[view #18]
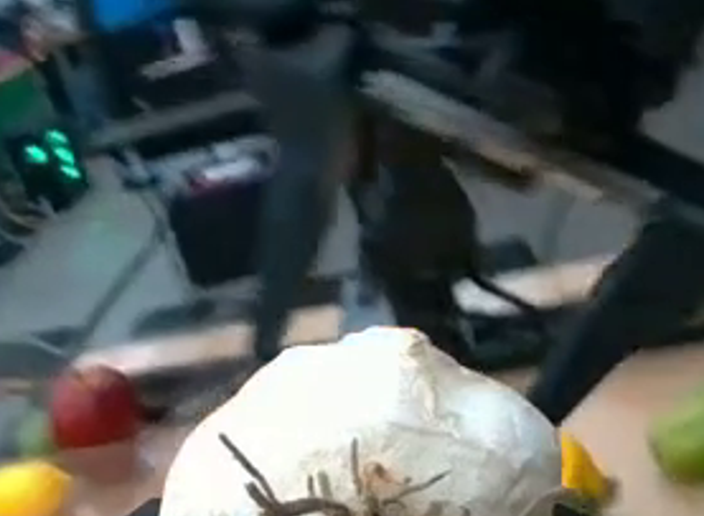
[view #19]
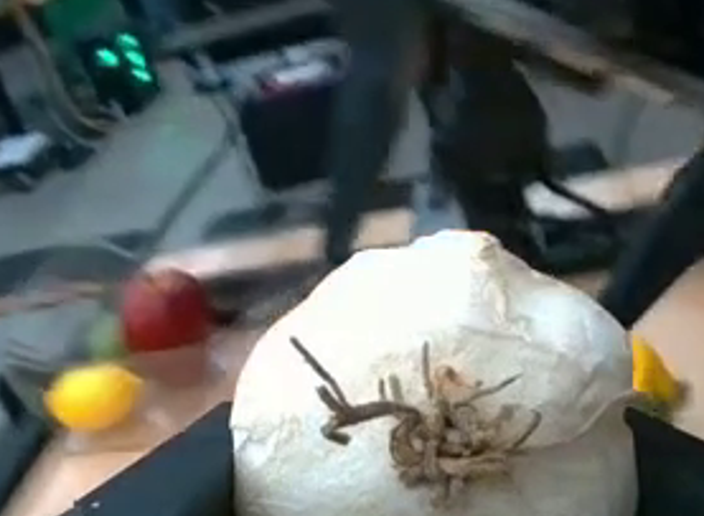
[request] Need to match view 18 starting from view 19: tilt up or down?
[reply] Up
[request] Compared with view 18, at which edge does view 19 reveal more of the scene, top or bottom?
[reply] Bottom
